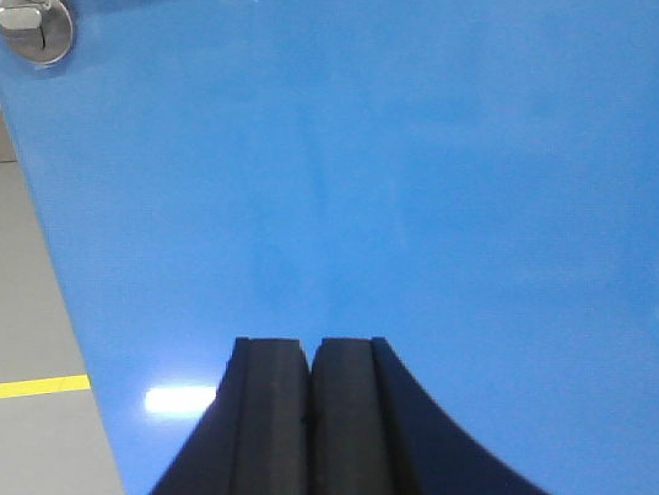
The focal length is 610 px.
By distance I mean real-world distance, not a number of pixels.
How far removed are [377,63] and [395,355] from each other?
1.184ft

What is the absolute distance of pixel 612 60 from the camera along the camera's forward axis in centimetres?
44.2

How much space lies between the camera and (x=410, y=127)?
0.461m

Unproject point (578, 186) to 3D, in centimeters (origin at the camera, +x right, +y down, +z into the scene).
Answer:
(19.7, -4.9, 49.0)

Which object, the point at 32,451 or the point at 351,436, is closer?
the point at 351,436

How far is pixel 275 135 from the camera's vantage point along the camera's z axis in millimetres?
460

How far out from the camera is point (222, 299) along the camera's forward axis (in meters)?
0.534

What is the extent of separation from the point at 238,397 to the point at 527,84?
413 millimetres

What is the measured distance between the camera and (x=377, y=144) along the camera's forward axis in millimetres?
467

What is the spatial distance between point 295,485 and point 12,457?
4.839ft

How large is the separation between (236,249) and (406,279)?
149 millimetres

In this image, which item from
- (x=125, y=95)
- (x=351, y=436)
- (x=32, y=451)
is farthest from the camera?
(x=32, y=451)

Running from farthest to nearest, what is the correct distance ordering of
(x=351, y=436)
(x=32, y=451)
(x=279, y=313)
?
(x=32, y=451) > (x=279, y=313) > (x=351, y=436)

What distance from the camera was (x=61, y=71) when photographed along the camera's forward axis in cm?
42.6

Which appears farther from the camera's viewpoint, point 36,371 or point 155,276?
point 36,371

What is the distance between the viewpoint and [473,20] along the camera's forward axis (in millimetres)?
424

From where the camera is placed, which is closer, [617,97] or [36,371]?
[617,97]

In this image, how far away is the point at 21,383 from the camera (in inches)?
60.17

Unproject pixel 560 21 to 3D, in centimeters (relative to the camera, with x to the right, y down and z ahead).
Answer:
(16.1, -15.8, 42.7)

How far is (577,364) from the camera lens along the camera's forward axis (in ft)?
1.906

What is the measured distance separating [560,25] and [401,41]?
11.0 centimetres

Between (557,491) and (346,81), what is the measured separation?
47.2 centimetres

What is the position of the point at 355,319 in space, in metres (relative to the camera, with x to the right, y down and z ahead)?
(0.023, 0.065, 0.550)
